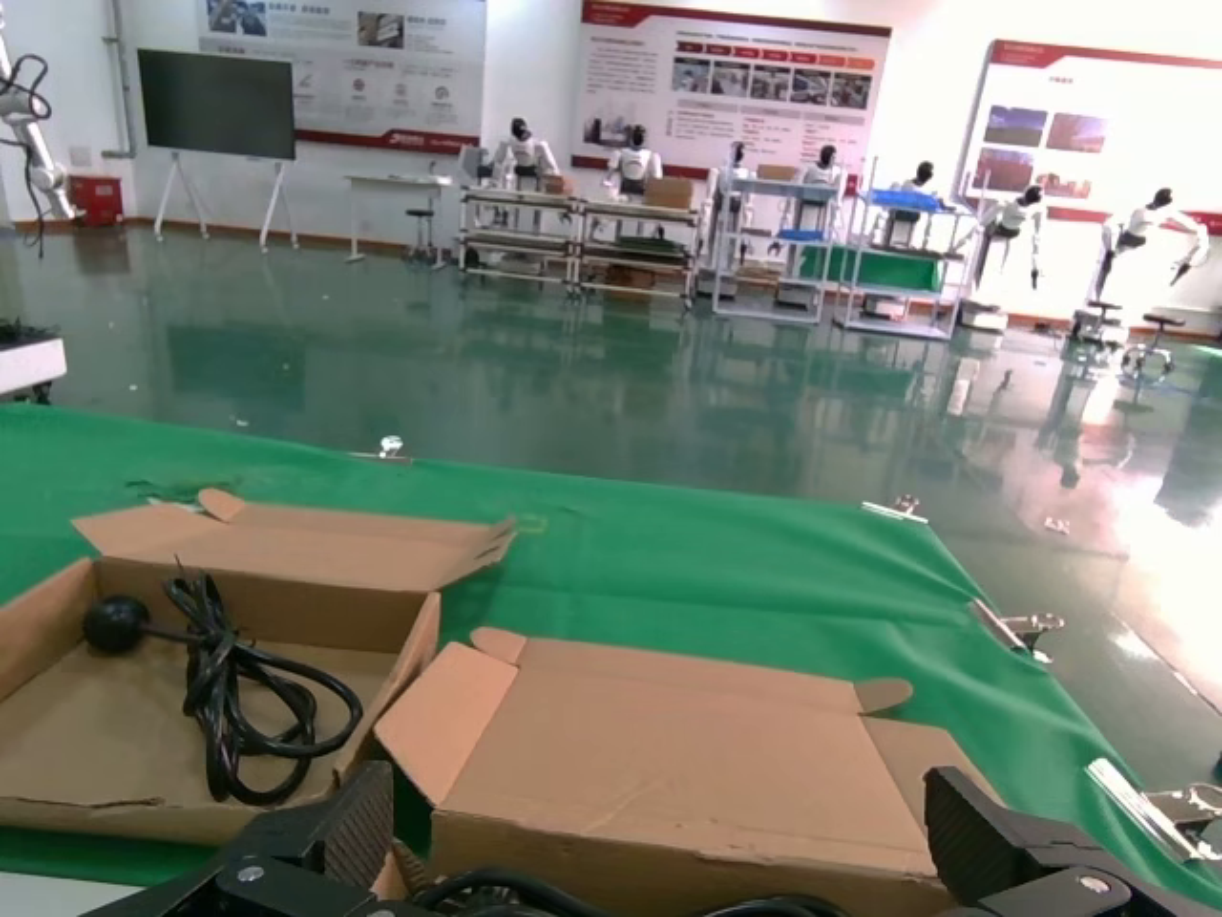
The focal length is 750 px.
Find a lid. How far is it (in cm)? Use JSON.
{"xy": [287, 543], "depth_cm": 62.6}
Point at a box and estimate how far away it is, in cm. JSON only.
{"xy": [333, 591], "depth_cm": 51.3}
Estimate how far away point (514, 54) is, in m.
6.639
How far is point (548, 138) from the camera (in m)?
6.838
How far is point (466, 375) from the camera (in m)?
4.233
